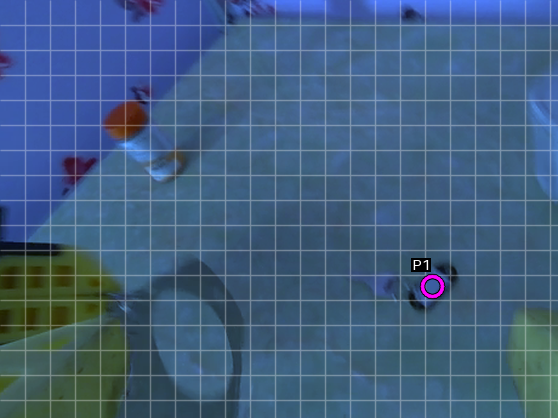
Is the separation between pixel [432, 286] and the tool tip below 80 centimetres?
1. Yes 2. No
1
